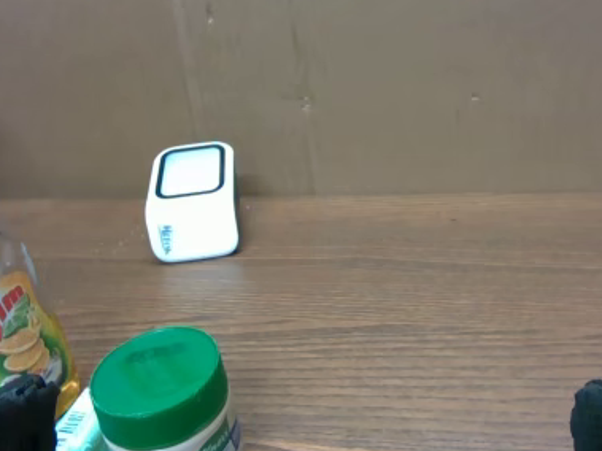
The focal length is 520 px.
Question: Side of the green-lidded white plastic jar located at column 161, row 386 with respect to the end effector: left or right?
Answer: left

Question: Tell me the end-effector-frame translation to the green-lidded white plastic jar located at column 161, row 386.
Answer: left: 8.2 cm, down: 10.9 cm, forward: 12.1 cm

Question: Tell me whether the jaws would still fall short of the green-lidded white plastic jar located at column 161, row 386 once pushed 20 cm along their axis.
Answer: no

